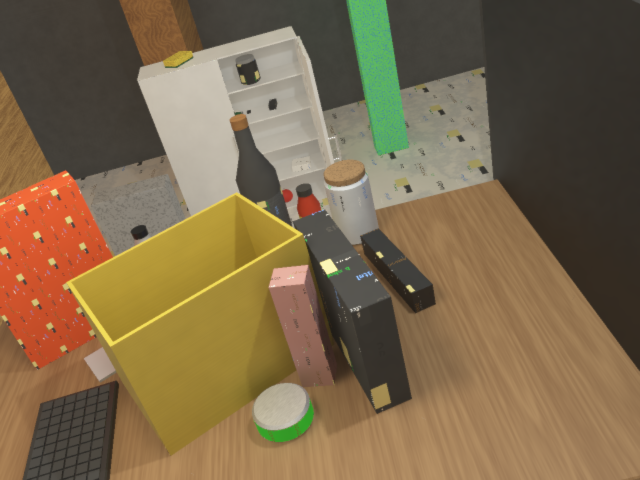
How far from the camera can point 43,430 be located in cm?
100.4

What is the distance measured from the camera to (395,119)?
10.072 feet

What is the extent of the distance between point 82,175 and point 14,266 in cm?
284.0

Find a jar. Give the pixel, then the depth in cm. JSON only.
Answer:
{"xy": [350, 199], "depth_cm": 119.2}

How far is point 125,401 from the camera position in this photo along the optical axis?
1.041m

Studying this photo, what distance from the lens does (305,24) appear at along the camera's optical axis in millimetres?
3487

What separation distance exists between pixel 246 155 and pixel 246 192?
0.223ft

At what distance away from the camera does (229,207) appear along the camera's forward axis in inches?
41.96

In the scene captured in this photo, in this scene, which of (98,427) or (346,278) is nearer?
(346,278)

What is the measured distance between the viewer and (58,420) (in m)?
1.014

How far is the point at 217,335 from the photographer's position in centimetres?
89.9

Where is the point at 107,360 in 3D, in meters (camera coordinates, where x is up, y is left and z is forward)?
(-0.211, 0.372, 1.128)

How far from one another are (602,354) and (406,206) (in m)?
0.529

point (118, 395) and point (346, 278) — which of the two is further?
point (118, 395)

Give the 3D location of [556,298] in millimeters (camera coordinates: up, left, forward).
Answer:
(-92, -373, 1018)

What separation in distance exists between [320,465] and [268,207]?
49.1 cm

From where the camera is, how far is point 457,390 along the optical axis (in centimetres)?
91.2

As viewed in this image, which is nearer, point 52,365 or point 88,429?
point 88,429
